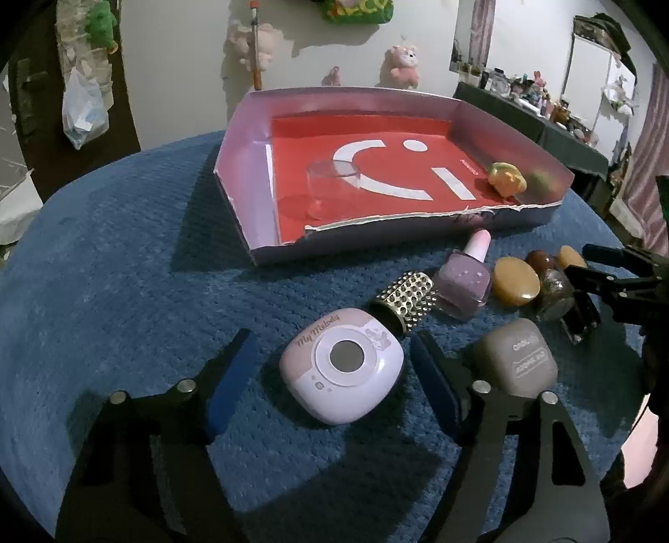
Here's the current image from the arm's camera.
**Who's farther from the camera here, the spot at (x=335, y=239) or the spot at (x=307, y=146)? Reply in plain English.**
The spot at (x=307, y=146) is further away.

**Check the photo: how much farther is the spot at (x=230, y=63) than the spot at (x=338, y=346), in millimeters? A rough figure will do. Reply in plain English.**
That's about 755 mm.

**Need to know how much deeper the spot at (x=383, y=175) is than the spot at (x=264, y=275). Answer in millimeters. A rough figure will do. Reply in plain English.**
Roughly 88 mm farther from the camera.

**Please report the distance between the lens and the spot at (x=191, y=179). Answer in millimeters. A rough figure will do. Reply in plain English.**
The depth is 231 mm.

